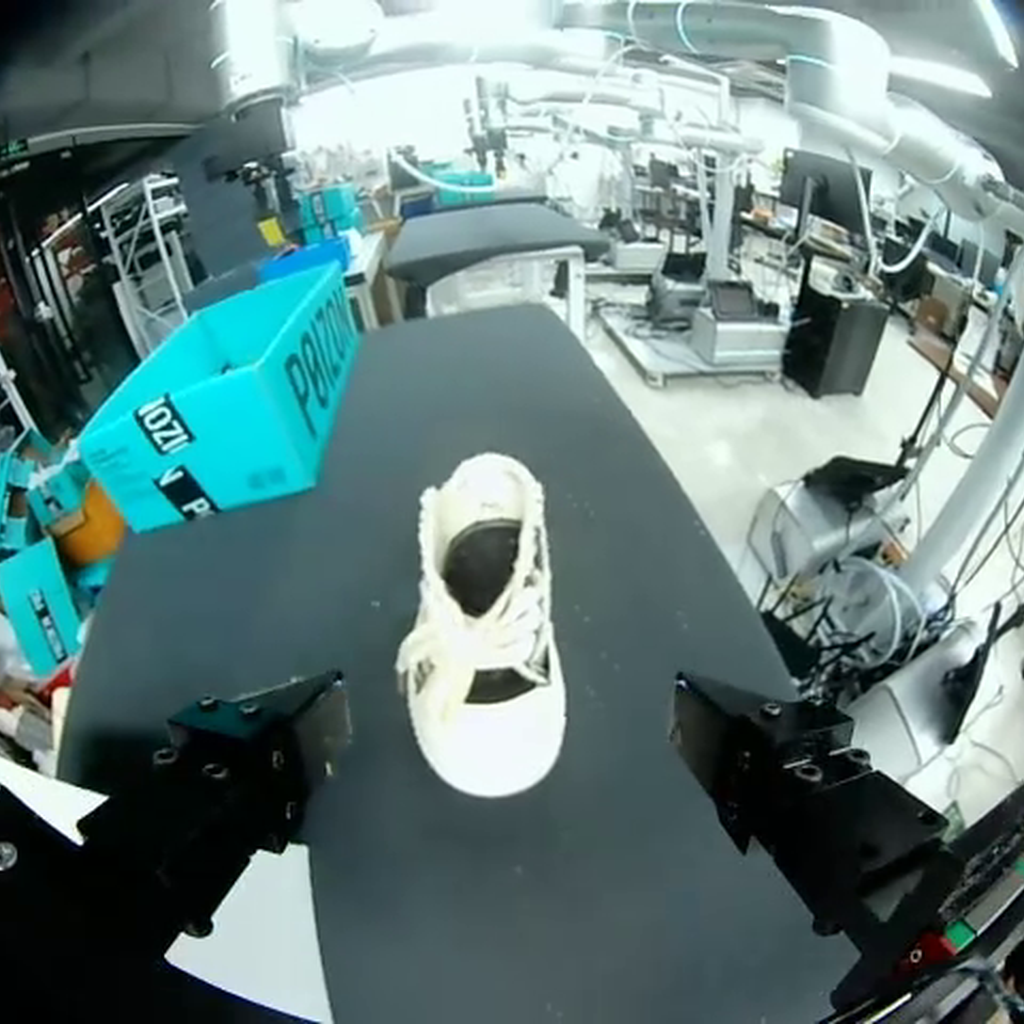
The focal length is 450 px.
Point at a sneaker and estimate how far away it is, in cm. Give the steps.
Location: (485, 643)
Edge pixels: (408, 635), (550, 619)
Span in the image = sqrt((550 - 408)**2 + (635 - 619)**2) = 143 px
Real span ~ 8.1 cm
Distance = focal length * real span / span in the image = 450 * 8.1 / 143 = 25.5 cm
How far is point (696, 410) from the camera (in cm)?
175.5
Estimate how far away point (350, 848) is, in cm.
22.2
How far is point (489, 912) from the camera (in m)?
0.19
